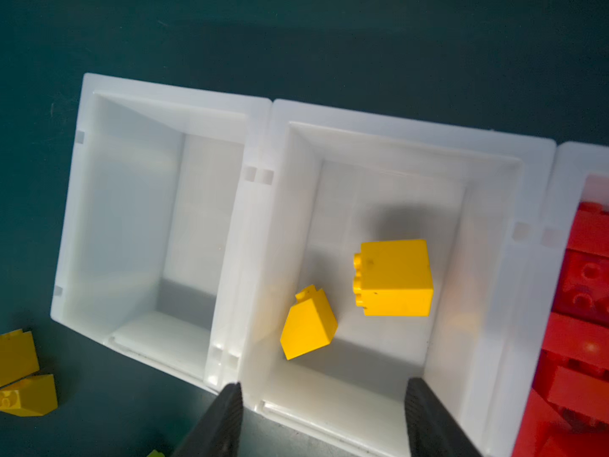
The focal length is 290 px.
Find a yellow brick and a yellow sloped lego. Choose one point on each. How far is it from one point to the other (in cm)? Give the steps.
Yellow brick: at (394, 279), depth: about 15.3 cm
Yellow sloped lego: at (2, 355), depth: about 26.6 cm
Offset in the image plane: about 34.4 cm
Depth offset = 26.6 - 15.3 = 11.3 cm
Total distance = sqrt(offset in the image plane^2 + depth offset^2) = sqrt(34.4^2 + 11.3^2) = 36.2 cm
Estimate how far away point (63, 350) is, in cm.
28.3
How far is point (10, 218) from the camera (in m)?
0.30
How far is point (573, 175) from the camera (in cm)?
10.6
